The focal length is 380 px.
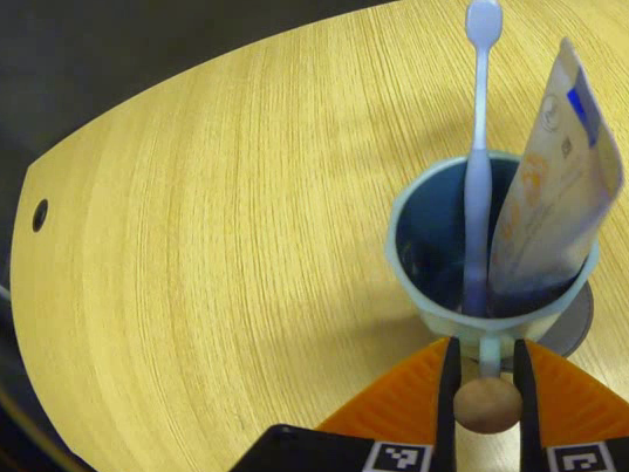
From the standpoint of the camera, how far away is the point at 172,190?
1.366 feet

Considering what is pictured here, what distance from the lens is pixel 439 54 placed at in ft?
1.10

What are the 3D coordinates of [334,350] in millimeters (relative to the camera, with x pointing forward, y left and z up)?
(280, -9, -99)

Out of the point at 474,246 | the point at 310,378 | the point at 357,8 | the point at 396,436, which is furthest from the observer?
the point at 357,8

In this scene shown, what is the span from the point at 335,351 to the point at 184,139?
0.33m

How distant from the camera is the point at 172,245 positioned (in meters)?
0.39

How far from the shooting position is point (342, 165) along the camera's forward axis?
0.33 meters

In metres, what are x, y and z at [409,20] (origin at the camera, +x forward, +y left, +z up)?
(0.368, -0.089, 0.288)

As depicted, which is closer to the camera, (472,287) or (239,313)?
(472,287)

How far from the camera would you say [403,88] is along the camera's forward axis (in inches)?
13.25

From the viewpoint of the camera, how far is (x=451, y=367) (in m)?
0.11

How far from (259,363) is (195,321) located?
0.08 meters

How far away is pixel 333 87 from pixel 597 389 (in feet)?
1.25

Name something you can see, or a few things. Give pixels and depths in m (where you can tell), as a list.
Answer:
- table [205,225]: 0.375 m
- cup [486,308]

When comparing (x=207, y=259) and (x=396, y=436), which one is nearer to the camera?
(x=396, y=436)

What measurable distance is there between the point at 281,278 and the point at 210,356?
0.12 m

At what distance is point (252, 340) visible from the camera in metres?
0.31

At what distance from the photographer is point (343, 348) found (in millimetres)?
278
